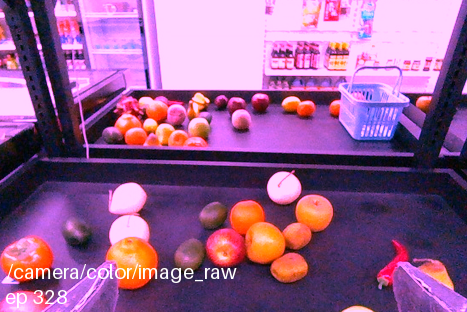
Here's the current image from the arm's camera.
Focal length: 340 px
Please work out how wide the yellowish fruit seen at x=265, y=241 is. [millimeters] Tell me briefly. About 80 millimetres.
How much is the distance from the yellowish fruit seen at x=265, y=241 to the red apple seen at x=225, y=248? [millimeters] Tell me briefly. Straight line: 82 millimetres.
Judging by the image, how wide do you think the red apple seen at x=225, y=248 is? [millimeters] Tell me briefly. 81 millimetres, roughly.
